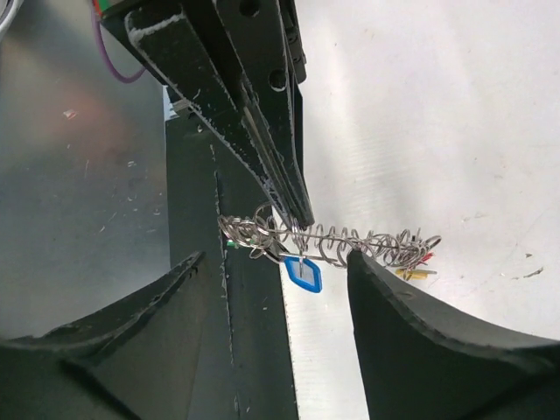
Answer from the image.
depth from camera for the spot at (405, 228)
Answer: I'd estimate 369 millimeters.
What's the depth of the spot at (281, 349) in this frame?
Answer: That's 375 millimeters.
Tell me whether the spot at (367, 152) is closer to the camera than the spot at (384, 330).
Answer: no
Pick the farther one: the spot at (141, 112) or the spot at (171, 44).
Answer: The spot at (141, 112) is more distant.
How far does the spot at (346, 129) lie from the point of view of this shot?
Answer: I'd say 413 millimeters.
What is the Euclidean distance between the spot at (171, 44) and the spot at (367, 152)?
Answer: ~296 millimeters
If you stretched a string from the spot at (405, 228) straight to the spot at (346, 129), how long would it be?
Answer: 125 millimeters or so.
